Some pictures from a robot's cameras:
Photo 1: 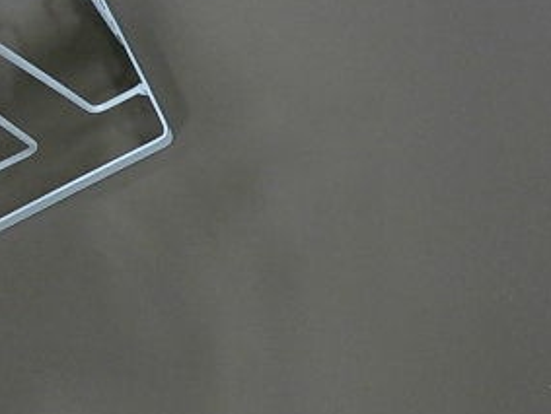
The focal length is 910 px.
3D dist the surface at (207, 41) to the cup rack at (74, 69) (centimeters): 6
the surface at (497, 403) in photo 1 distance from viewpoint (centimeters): 40
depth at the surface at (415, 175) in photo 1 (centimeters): 41
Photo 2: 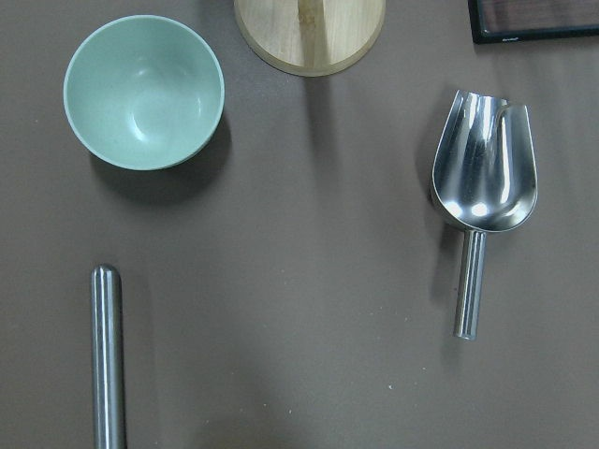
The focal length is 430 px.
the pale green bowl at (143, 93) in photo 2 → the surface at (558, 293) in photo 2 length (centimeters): 45
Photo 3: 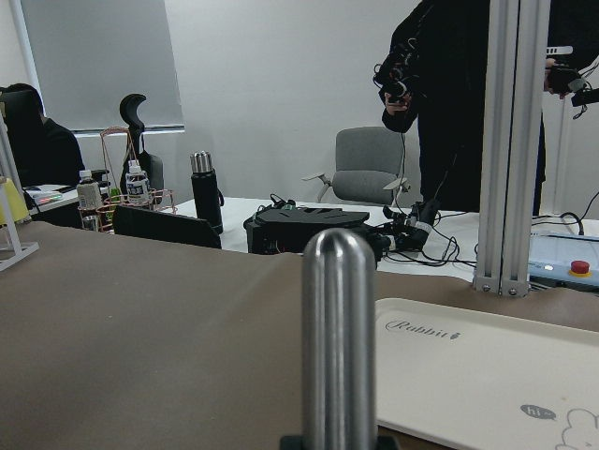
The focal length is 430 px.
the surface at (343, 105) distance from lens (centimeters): 267
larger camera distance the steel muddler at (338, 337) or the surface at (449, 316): surface at (449, 316)
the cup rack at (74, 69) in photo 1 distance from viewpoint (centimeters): 43
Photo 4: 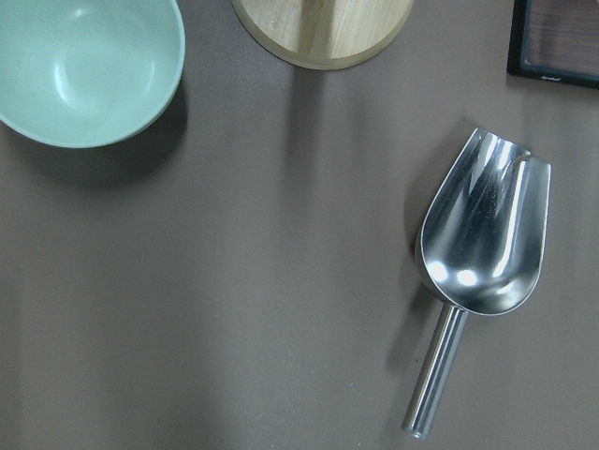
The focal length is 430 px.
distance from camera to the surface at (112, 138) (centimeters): 27
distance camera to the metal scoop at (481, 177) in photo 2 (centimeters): 41
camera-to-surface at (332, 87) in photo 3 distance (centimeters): 267
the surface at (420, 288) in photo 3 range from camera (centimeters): 63
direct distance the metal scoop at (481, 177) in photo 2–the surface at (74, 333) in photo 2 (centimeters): 41
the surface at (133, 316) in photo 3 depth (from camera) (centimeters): 63
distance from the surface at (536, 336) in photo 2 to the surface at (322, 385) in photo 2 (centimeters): 21
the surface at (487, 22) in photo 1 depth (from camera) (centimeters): 42
